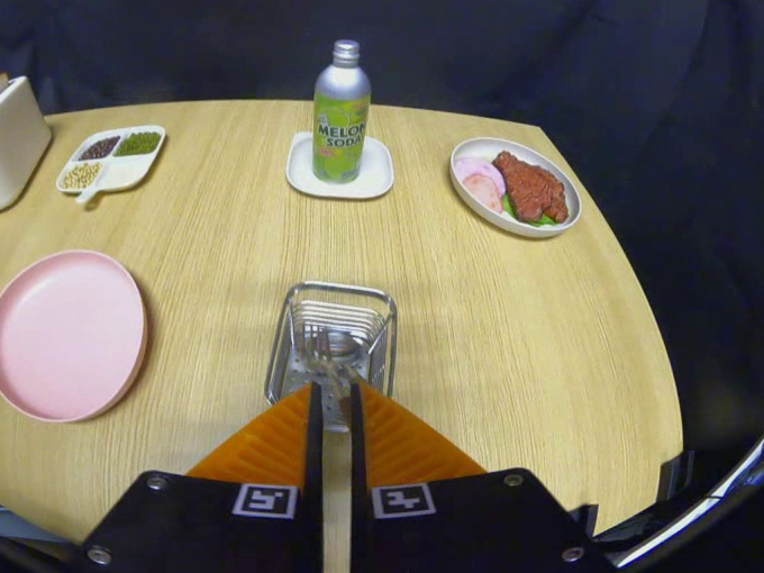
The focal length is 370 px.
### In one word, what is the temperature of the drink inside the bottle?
Unknown.

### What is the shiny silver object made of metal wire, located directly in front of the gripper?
It is a small metal basket.

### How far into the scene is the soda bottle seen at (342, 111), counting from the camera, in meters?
I'd say 0.355 m.

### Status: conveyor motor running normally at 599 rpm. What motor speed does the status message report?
The reported motor speed is 599 rpm.

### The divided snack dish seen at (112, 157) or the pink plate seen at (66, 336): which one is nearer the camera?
The pink plate, it seems.

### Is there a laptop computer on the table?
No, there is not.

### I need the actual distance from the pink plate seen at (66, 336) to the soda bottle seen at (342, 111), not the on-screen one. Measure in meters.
About 0.381 m, straight-line.

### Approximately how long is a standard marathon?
A standard marathon is approximately 42.2 kilometres long.

